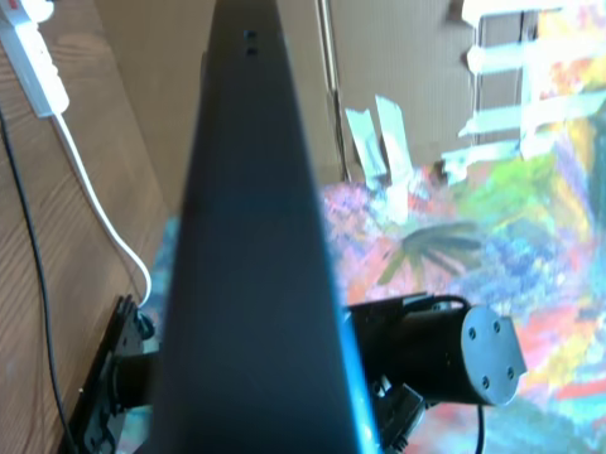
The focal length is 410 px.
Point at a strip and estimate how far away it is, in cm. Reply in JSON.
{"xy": [564, 107], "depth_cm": 94.1}
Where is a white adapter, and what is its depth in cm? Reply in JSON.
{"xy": [29, 62], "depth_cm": 47.2}
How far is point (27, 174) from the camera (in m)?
0.463
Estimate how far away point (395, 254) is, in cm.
112.5
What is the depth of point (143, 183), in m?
0.868
